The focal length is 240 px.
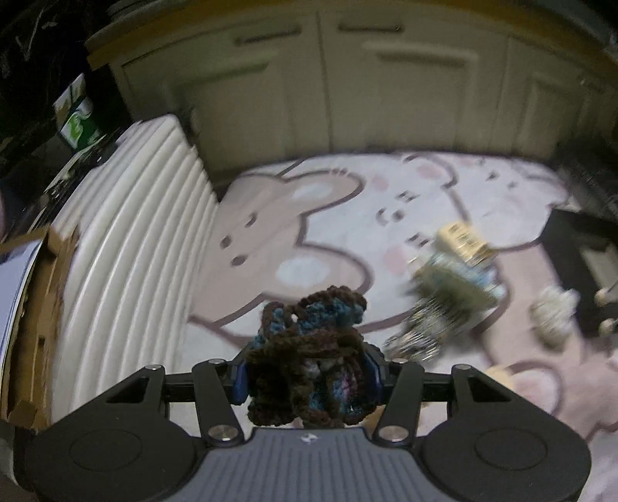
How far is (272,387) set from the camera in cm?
9.8

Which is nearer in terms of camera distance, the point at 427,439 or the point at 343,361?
the point at 427,439

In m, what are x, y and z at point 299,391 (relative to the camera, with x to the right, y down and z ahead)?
(-0.005, 0.055, 0.090)

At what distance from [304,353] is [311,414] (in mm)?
28

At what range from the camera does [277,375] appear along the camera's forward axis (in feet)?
0.33

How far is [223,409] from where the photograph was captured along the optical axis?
6.0 cm

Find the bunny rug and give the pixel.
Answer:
[328, 216]

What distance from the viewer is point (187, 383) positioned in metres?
0.08

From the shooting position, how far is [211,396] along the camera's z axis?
6.5cm

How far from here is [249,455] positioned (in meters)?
0.05

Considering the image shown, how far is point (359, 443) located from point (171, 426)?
0.06 metres

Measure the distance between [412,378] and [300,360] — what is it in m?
0.05

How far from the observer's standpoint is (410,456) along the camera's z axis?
42mm

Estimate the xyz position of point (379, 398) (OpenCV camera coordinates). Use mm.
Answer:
(27, 54, 81)

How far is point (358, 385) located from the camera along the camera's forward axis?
99mm

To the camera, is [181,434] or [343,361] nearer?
[181,434]

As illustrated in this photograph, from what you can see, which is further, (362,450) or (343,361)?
(343,361)

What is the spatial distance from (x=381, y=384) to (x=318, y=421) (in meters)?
0.03
